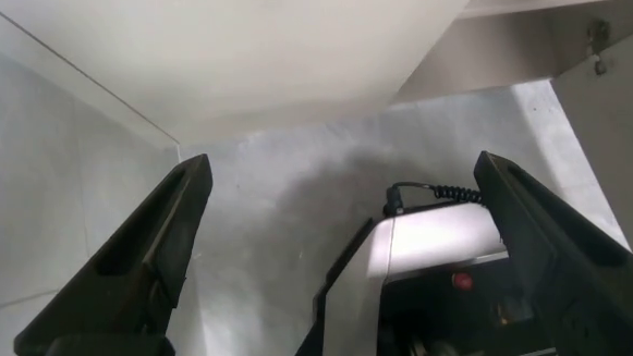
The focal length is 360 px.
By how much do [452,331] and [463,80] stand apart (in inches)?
18.96

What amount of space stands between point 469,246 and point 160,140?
52.5 cm

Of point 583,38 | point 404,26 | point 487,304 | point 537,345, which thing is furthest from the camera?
point 583,38

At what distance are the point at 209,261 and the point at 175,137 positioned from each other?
33.2 centimetres

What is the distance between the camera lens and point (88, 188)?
42.9 cm

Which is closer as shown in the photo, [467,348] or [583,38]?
[467,348]

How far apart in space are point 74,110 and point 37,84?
0.231 feet

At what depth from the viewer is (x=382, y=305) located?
0.554m

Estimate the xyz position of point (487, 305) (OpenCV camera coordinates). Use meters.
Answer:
(0.274, 0.204, 0.556)

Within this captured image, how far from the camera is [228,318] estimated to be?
2.551 feet

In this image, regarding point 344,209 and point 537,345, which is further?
point 344,209

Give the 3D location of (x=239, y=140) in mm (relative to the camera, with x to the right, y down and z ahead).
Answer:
(-173, -84, 809)

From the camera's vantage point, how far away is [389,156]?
835 mm

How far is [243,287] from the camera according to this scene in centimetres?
78.6

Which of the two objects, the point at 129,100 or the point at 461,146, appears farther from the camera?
the point at 461,146

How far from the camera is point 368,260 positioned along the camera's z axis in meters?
0.552

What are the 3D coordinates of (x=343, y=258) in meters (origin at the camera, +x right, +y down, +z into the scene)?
(0.047, 0.133, 0.584)

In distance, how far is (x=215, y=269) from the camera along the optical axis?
0.786 m

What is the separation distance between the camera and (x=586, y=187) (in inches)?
33.78

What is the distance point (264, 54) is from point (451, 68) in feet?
1.626

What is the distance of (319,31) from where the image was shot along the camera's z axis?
35.3cm

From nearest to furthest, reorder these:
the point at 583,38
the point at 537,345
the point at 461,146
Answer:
the point at 537,345, the point at 583,38, the point at 461,146

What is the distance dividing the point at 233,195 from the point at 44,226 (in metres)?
0.462
